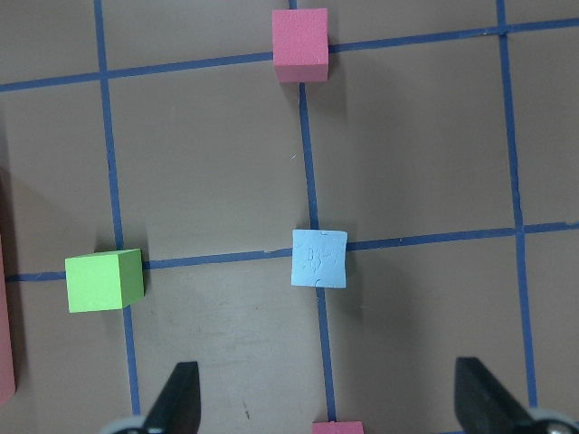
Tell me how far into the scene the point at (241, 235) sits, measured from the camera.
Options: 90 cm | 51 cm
51 cm

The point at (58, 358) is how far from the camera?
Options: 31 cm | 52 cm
52 cm

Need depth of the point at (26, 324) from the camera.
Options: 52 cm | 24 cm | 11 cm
52 cm

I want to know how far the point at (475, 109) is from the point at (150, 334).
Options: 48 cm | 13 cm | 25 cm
48 cm

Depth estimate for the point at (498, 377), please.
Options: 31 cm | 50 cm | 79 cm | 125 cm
50 cm

